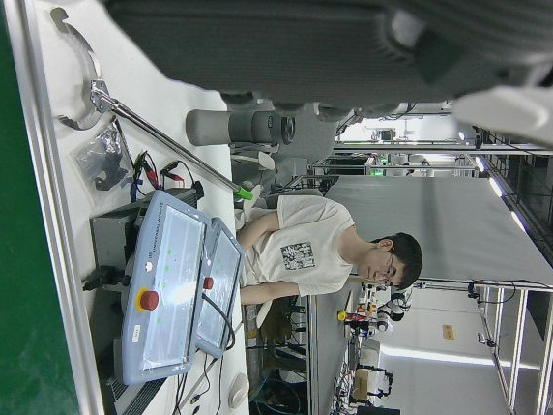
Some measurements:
The depth offset of the spot at pixel column 218, row 179 relative to the spot at pixel column 73, row 49 is 18 in.
The distance from the camera to the spot at pixel column 533, row 117 is 4 in.
Looking through the camera, the person at column 318, row 251 is about 64 in away.
The nearer to the camera, of the spot at pixel column 157, row 140 and the spot at pixel column 187, row 402, is the spot at pixel column 157, row 140.
The spot at pixel column 311, row 288 has a depth from the camera of 66 in.
